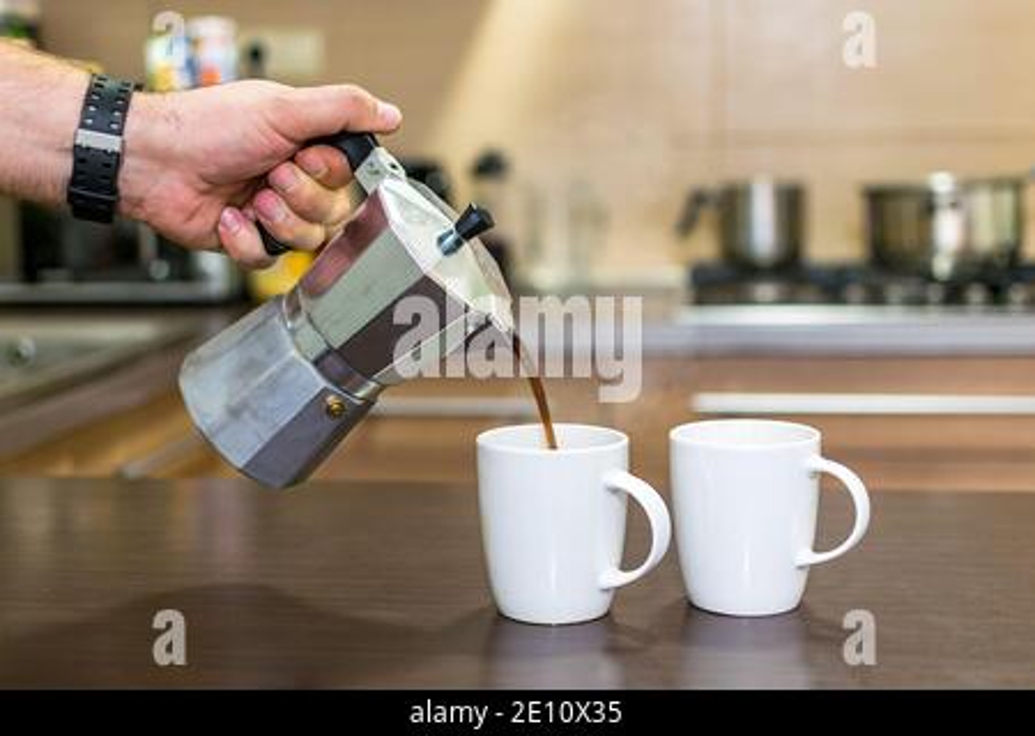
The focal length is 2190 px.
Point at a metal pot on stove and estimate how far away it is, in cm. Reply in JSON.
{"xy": [946, 226], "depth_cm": 245.8}
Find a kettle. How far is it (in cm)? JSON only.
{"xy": [346, 323], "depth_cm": 111.5}
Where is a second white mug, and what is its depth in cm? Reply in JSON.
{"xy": [753, 511], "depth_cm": 107.3}
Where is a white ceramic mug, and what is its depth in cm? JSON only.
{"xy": [560, 520], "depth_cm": 106.1}
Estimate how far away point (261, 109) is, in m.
1.20
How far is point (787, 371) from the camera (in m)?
2.23
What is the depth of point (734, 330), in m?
2.23
